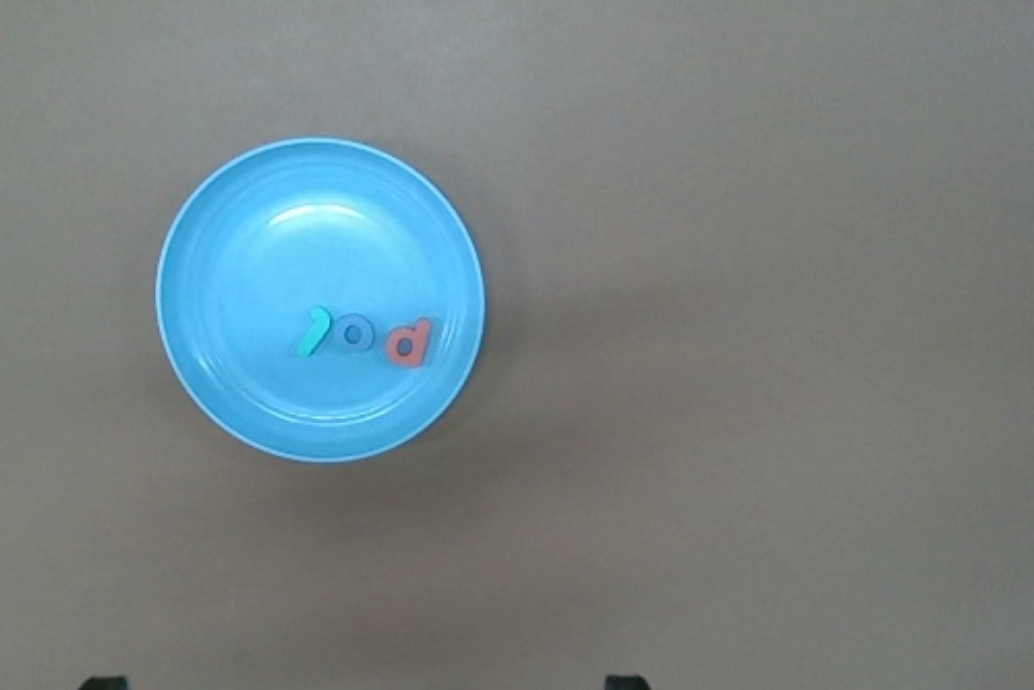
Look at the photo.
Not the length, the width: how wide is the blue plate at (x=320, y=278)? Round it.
20 centimetres
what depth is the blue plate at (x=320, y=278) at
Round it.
50 centimetres
